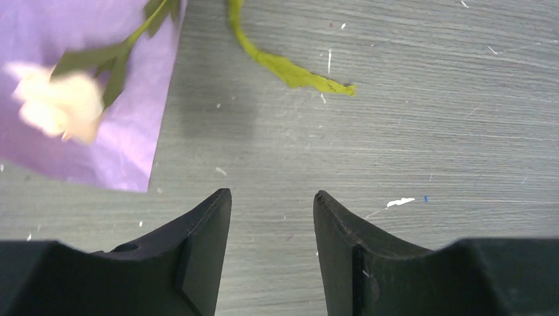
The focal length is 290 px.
(1) Someone sees this photo reflected in a mirror. Which half, left or right, should they look at to find the green stem at <132, 39>?
Solution: right
(2) Which side of the frame should the arm head for if it wants to touch the green stem at <132, 39>: left or right?
Solution: left
